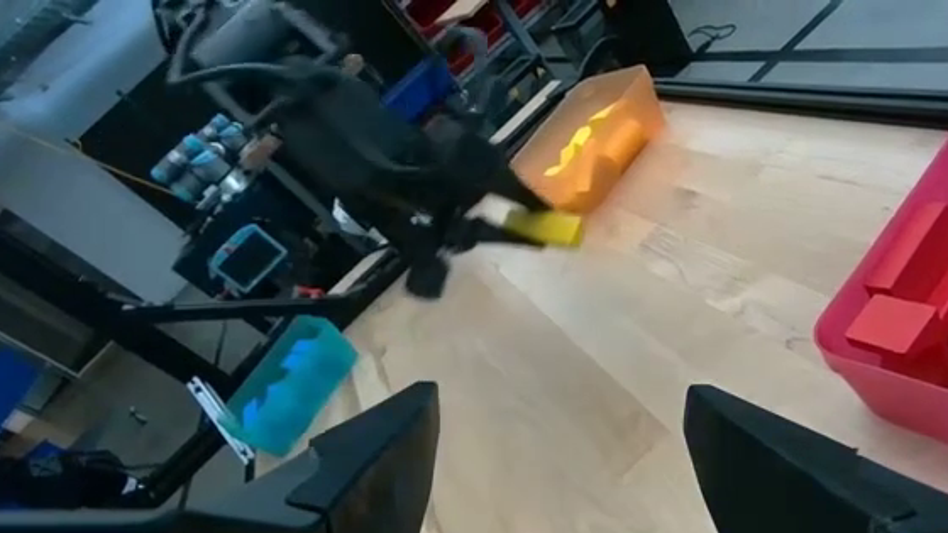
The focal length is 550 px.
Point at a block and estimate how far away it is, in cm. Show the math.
Position in the image: (904, 278)
Opposite edges: (893, 239), (943, 274)
Size in the image = √((943 - 893)² + (274 - 239)²) = 61 px
Physical size ≈ 3.2 cm
Depth = focal length · physical size / size in the image = 550 · 3.2 / 61 = 28.9 cm
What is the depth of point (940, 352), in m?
0.267
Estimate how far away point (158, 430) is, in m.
3.647
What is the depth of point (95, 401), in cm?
499.0
